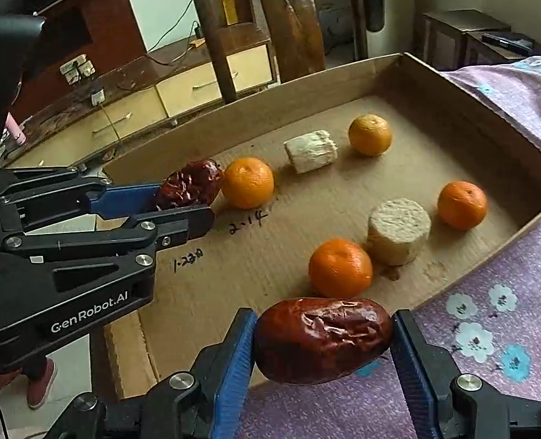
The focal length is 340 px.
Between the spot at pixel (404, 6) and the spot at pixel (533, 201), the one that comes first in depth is the spot at pixel (533, 201).
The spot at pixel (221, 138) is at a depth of 281 mm.
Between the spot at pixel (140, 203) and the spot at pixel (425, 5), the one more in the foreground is the spot at pixel (140, 203).
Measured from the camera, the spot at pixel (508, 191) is 206 mm away.
